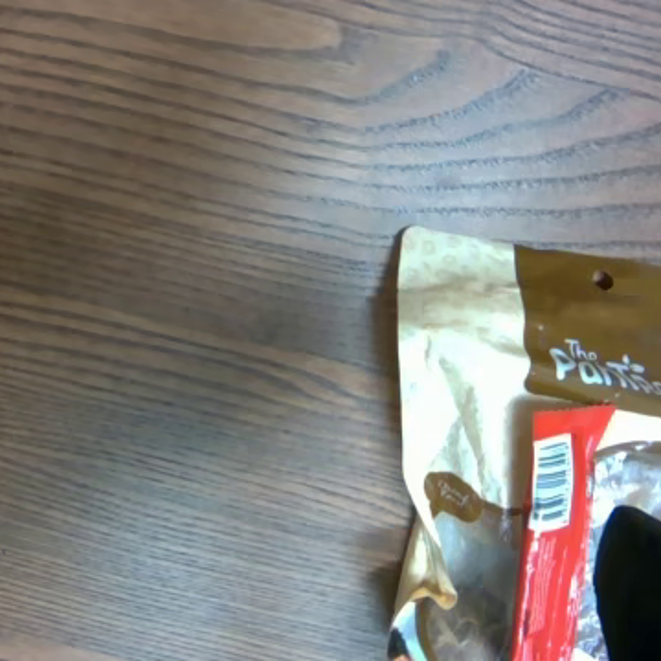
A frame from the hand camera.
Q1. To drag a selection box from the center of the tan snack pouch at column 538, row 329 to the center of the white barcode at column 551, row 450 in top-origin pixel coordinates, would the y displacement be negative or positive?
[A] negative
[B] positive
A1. [B]

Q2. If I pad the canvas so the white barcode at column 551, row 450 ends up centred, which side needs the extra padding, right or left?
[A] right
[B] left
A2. [A]

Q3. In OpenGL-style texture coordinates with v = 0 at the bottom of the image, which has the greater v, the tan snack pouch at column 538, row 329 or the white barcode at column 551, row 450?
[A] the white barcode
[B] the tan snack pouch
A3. [B]

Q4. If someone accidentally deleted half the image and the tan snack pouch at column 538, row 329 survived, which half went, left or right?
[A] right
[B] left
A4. [B]

